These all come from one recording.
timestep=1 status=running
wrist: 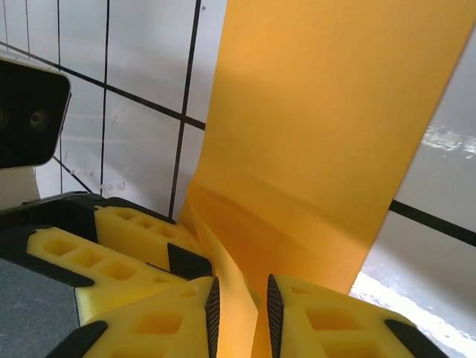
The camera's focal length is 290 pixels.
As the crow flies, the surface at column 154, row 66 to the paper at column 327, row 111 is 5 in.
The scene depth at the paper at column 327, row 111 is 4 in.
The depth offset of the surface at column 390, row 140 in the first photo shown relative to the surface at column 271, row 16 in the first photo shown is -1 in.
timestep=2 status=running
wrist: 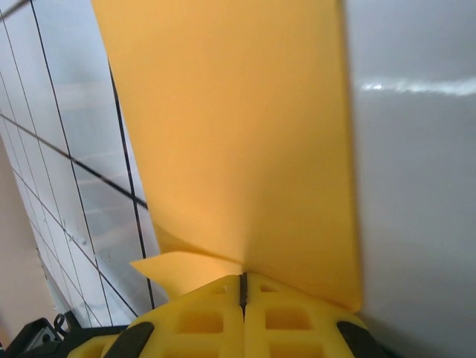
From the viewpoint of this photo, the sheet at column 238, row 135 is 3 in away.
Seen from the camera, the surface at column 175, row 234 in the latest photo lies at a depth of 5 in.
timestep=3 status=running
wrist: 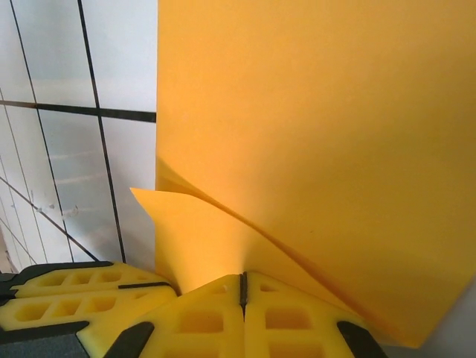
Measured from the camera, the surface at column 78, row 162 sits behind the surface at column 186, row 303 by 4 in.
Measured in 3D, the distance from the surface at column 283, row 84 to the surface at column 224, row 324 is 2 in.
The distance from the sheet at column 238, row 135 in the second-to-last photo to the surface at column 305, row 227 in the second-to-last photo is 1 in.
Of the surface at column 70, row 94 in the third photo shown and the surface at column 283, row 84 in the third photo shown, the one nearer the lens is the surface at column 283, row 84 in the third photo shown.
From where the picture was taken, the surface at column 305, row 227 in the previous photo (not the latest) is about 3 in away.
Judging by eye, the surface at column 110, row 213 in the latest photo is 6 in from the camera.
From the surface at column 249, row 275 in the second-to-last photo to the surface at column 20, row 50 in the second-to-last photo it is 10 in.
